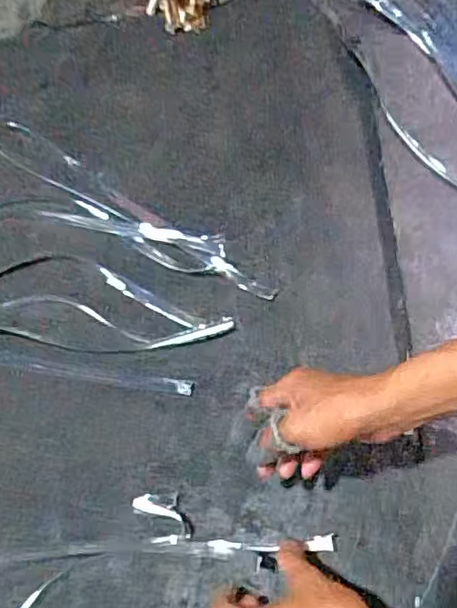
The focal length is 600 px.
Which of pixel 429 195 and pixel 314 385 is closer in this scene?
pixel 314 385

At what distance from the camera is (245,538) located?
56.2 cm

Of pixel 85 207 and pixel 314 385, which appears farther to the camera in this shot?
pixel 85 207

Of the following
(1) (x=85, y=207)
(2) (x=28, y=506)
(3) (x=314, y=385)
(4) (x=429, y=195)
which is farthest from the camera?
(1) (x=85, y=207)

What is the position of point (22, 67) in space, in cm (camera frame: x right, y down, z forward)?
(-30.6, -35.2, 101.4)

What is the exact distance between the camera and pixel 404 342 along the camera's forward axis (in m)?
0.640

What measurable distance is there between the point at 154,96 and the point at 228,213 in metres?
0.238

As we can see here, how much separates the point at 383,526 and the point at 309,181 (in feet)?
1.355

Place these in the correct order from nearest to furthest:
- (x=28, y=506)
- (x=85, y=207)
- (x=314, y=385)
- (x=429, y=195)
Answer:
(x=314, y=385) < (x=28, y=506) < (x=429, y=195) < (x=85, y=207)

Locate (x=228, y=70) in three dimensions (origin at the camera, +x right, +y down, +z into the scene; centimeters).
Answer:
(0.7, -32.2, 89.2)

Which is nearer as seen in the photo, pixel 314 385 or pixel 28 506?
pixel 314 385

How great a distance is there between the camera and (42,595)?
57.7cm

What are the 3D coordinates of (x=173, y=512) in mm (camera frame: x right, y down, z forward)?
(-51, 207, 576)

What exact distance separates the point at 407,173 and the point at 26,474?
1.822 feet

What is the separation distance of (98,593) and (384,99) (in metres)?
0.653

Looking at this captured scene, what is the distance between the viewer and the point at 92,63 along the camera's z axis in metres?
0.932

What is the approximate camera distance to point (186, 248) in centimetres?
72.7

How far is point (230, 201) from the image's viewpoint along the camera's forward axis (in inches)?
29.88

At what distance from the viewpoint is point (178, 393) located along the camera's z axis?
0.659m

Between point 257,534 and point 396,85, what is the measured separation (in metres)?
0.575

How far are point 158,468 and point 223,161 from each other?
39.6 cm

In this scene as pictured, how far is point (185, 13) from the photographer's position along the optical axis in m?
0.942

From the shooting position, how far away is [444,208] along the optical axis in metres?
0.697
